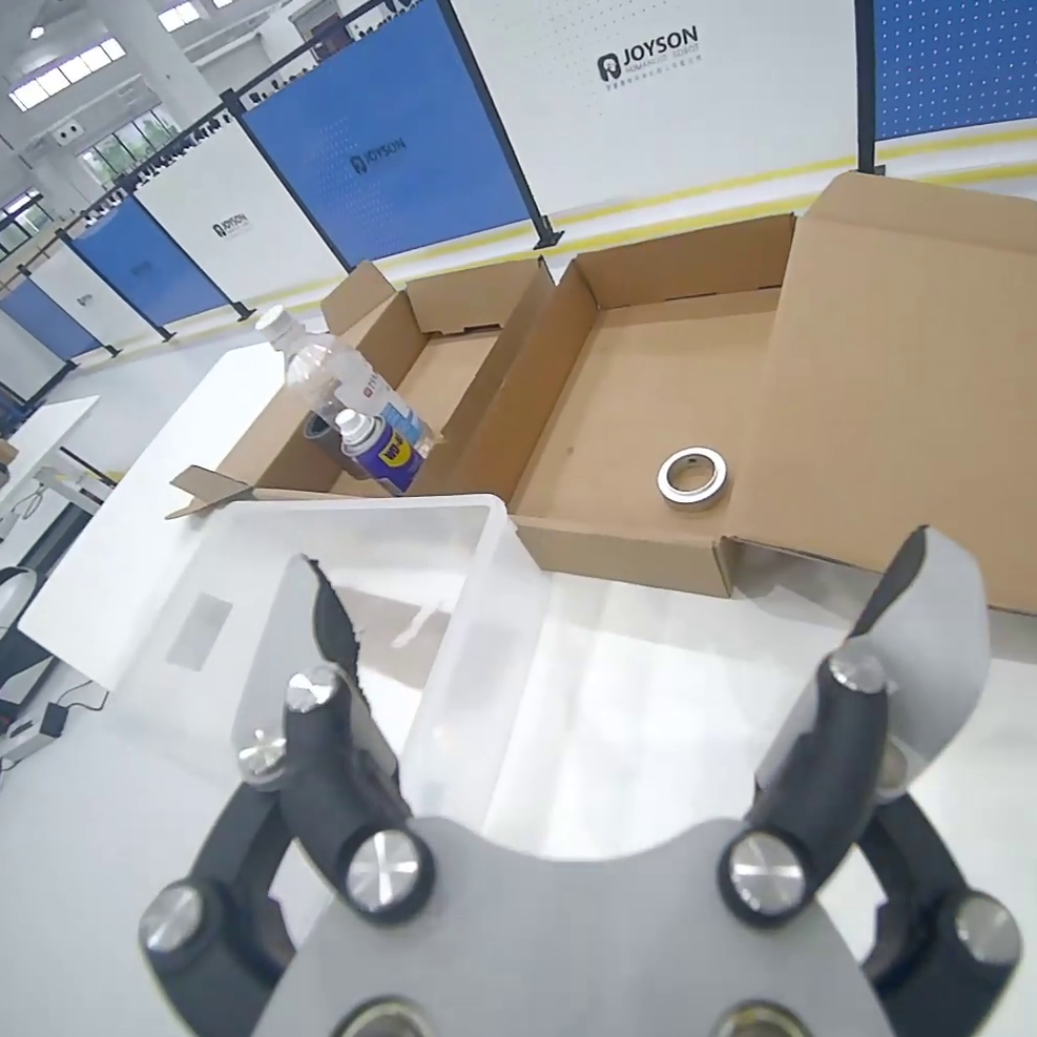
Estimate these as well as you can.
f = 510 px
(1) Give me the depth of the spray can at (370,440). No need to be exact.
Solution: That's 16 inches.
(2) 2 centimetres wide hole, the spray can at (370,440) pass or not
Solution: No.
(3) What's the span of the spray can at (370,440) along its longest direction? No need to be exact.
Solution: I'd say 3 inches.
